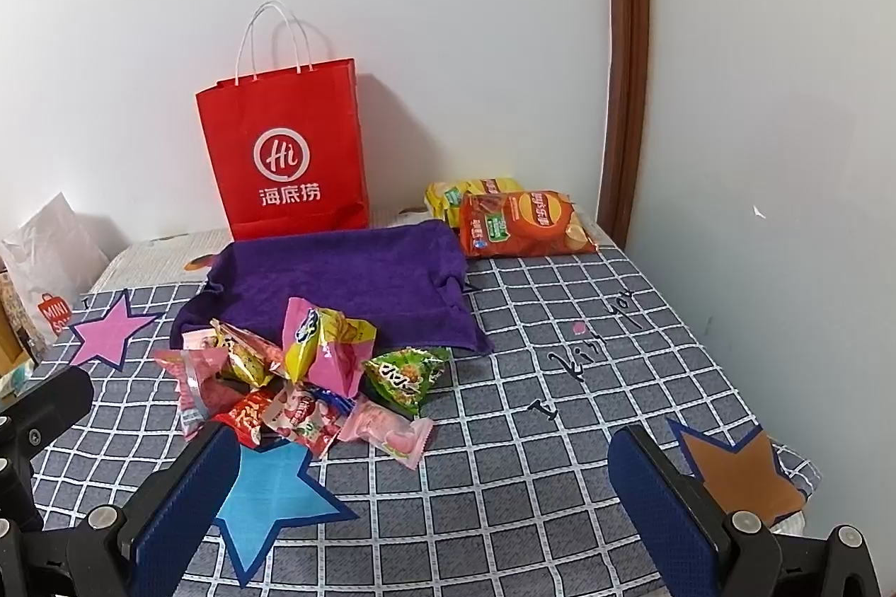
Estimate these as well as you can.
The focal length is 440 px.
If the image were rotated 180 degrees in its own plane, which side of the pink star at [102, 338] would the pink packet at [393, 433] be on, left or right?
=> left
Sorting the pink star and the green snack packet at [401, 376] by pixel x in descending order, which comes first, the green snack packet at [401, 376] or the pink star?
=> the green snack packet
